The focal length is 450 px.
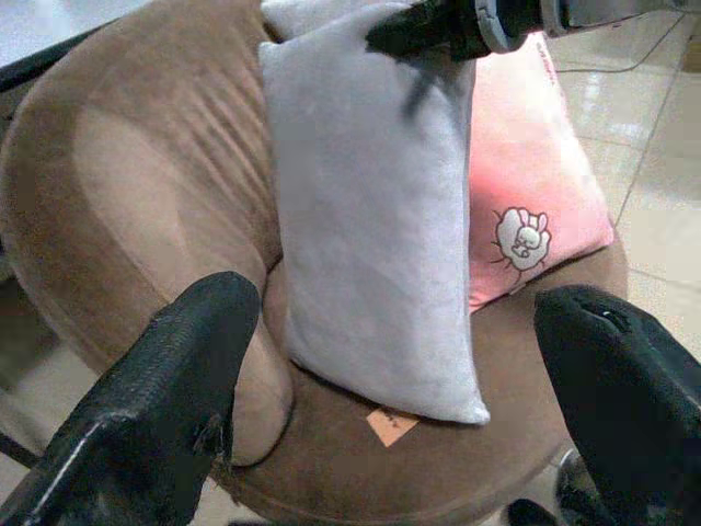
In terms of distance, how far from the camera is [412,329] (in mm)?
444

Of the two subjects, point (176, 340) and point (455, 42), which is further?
point (455, 42)

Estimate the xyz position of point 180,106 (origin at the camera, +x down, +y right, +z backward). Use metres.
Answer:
(-0.197, -0.218, -0.556)

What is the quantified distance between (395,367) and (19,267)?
0.37 metres

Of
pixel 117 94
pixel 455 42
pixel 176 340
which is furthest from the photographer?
pixel 117 94

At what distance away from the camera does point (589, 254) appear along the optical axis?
0.67m

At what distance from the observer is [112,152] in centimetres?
46.9

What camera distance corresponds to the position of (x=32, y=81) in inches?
22.55

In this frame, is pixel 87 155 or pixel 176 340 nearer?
pixel 176 340

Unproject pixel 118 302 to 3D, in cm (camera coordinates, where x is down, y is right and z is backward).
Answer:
(3.4, -20.2, -38.2)

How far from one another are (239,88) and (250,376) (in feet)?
1.32

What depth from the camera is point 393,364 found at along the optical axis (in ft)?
1.55

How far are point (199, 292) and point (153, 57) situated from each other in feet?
1.91

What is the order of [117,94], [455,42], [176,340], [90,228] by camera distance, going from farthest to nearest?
[117,94]
[90,228]
[455,42]
[176,340]

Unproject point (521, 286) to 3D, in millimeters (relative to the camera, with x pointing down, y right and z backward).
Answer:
(31, 229, -611)

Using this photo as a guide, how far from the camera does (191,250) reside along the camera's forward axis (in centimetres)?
47.5

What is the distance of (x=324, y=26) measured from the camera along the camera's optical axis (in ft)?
1.35

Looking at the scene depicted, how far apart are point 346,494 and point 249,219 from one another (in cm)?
37.1

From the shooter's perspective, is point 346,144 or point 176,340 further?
point 346,144

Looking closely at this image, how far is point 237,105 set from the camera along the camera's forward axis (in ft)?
2.01

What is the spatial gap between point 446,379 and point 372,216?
18.8 cm

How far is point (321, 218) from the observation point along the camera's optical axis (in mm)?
451

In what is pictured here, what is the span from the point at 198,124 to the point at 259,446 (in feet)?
1.30
